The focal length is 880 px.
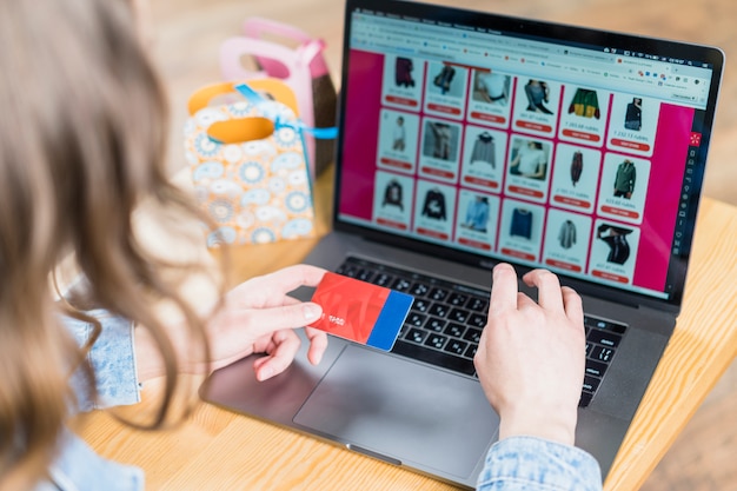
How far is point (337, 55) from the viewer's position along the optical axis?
3.00 m

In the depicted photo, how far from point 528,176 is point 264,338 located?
1.23ft

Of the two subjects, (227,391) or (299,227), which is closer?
(227,391)

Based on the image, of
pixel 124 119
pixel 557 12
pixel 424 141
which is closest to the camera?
pixel 124 119

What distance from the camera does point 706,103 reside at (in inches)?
37.5

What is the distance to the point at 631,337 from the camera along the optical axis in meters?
1.00

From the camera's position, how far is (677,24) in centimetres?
319

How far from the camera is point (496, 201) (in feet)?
3.61

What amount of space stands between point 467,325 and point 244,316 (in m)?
0.26

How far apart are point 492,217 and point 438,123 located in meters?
0.14

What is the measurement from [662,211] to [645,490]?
2.67 feet

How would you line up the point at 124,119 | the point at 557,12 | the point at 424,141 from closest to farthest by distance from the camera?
1. the point at 124,119
2. the point at 424,141
3. the point at 557,12

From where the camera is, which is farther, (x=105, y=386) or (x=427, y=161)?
(x=427, y=161)

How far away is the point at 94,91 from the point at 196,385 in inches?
18.7

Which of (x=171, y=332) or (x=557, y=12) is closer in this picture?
(x=171, y=332)

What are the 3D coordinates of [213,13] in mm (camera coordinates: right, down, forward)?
(-596, -893, 3389)

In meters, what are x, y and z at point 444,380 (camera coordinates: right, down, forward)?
(0.08, 0.15, 0.96)

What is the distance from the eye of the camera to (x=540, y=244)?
1.09 metres

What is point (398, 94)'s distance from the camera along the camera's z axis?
1104mm

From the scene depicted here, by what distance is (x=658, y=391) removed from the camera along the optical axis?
0.95 metres

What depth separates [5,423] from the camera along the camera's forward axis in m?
0.61

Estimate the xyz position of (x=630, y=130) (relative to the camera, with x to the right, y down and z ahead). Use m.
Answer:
(0.30, -0.13, 1.00)

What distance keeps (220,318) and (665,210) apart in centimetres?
52
